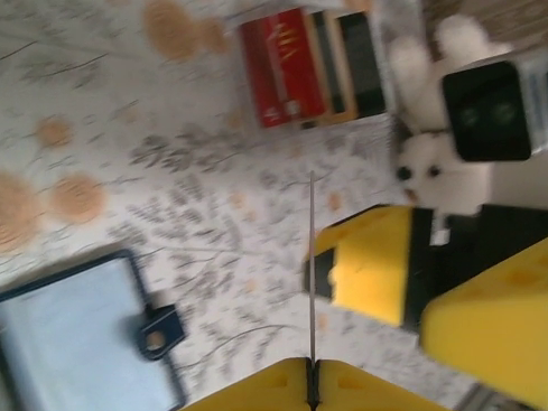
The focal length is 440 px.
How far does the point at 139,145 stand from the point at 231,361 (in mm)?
163

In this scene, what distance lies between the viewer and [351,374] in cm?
8.0

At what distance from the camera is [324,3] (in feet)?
1.557

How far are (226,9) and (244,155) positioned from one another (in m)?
0.121

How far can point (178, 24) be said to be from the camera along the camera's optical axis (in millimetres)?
326

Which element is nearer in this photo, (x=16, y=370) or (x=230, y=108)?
(x=16, y=370)

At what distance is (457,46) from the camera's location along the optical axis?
0.498m

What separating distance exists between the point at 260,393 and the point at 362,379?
0.019m

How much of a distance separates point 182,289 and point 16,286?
0.098 metres

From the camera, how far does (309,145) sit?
41.9 centimetres

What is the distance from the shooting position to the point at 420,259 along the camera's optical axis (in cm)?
19.8

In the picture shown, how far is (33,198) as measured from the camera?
0.778 ft

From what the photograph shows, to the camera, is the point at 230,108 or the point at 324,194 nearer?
the point at 230,108

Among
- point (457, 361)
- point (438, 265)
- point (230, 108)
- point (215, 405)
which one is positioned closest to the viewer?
point (215, 405)

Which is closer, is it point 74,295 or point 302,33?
point 74,295

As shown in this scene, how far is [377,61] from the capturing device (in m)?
0.382

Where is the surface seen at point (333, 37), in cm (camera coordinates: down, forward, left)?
(-14.0, 36.7, -5.0)

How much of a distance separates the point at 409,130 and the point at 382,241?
1.402 ft

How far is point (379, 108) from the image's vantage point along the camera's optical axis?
0.382 metres

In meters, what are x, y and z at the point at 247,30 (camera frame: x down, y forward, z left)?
(-0.142, 0.361, 0.021)

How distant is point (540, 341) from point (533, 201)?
96 millimetres

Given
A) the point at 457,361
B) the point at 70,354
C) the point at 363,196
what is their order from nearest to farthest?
the point at 457,361 → the point at 70,354 → the point at 363,196

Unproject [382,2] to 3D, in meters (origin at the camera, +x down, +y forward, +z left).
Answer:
(-0.271, 0.583, -0.146)
